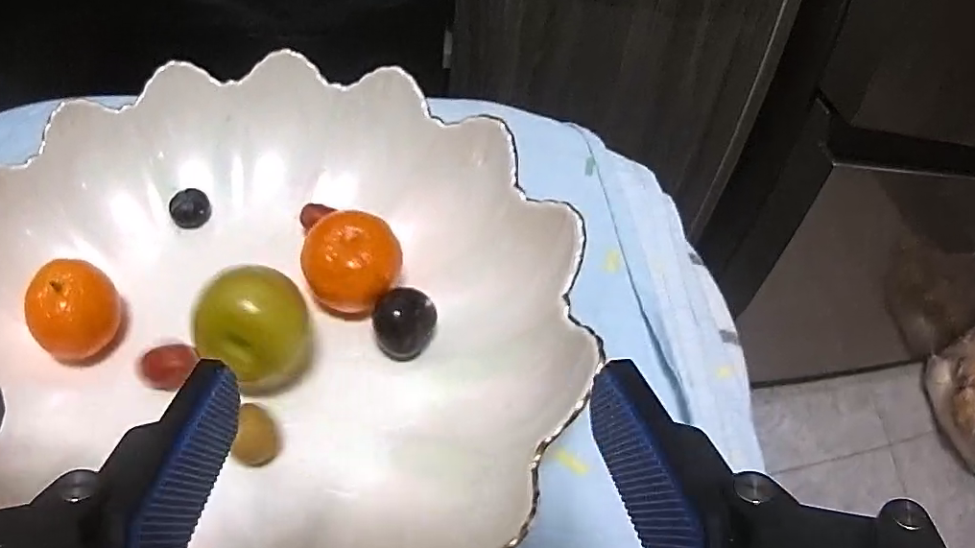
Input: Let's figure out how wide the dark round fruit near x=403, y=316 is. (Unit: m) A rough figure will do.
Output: Just about 0.03 m.
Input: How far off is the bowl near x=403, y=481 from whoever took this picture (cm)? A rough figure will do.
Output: The camera is 20 cm from the bowl near x=403, y=481.
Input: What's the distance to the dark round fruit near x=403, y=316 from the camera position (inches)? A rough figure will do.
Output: It's about 9 in away.
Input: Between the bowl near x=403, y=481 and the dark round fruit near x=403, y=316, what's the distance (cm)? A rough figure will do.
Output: The distance is about 7 cm.
